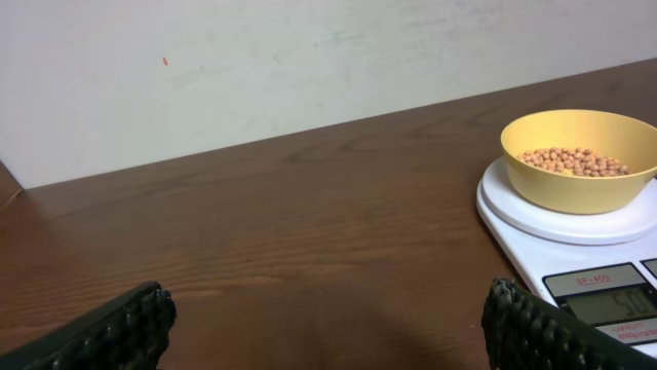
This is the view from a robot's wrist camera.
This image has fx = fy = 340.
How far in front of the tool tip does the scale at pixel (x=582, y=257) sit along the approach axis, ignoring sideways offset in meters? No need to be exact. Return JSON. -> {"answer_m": 0.14}
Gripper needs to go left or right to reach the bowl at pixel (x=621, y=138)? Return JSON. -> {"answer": "right"}
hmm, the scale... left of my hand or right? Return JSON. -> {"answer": "right"}
